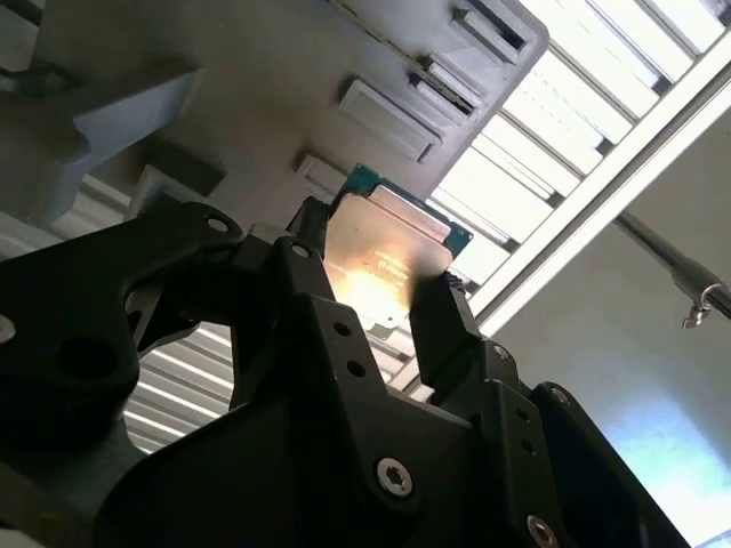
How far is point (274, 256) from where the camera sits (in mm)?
106

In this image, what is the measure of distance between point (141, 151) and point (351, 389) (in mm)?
241

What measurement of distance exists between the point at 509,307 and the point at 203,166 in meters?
0.22

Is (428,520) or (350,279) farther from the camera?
(350,279)

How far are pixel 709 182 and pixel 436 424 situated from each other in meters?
1.43

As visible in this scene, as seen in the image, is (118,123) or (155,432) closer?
(118,123)

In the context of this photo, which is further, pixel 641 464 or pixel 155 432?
pixel 641 464

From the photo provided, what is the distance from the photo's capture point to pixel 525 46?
8.21 inches

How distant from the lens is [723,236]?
125.6 centimetres

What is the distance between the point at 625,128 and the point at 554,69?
0.06 m

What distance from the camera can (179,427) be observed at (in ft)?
1.27

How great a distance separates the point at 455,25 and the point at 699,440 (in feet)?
6.90

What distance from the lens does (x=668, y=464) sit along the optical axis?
71.03 inches

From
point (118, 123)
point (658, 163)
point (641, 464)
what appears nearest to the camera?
point (118, 123)

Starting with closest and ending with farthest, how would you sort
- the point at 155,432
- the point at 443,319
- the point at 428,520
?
the point at 428,520, the point at 443,319, the point at 155,432

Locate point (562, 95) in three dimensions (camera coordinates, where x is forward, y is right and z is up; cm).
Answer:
(25.1, 11.1, 10.0)

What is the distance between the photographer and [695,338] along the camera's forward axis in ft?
4.77

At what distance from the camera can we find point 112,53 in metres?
0.23

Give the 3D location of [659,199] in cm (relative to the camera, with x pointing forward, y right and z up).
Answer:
(119.3, 78.6, 19.8)

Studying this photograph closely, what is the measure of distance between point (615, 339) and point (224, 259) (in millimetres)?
1606

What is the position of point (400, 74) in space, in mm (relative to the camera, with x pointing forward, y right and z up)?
(237, 19, 104)

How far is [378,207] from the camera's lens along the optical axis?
0.441 feet

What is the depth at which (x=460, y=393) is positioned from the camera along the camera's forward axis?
4.26 inches
